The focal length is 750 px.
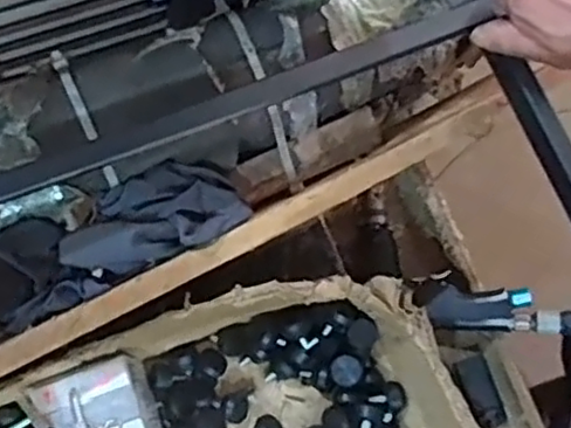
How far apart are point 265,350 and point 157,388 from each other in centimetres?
11.0

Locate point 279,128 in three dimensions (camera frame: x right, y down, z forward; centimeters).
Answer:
(-0.5, -7.0, 60.8)

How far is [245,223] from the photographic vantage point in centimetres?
58.1

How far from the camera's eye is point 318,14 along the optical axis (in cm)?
60.3

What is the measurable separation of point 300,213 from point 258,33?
0.148 meters

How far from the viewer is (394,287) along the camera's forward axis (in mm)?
603

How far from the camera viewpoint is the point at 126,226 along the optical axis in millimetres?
551

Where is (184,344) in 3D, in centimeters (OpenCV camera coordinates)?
(-9.6, 12.4, 70.1)

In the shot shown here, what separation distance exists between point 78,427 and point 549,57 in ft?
1.459

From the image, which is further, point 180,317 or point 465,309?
point 465,309

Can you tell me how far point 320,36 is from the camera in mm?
608

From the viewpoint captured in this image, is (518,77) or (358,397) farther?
(358,397)

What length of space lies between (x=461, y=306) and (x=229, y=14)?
35.9cm

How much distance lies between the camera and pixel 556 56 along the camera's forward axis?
51.7 cm

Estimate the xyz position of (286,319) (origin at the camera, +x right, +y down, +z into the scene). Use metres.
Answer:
(0.000, 0.096, 0.675)

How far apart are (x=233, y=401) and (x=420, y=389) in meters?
0.171

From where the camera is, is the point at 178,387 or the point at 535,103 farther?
the point at 178,387

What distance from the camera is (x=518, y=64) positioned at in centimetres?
56.3

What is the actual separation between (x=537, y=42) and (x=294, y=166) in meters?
0.207

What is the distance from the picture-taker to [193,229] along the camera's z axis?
22.51 inches

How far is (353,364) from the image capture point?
675mm
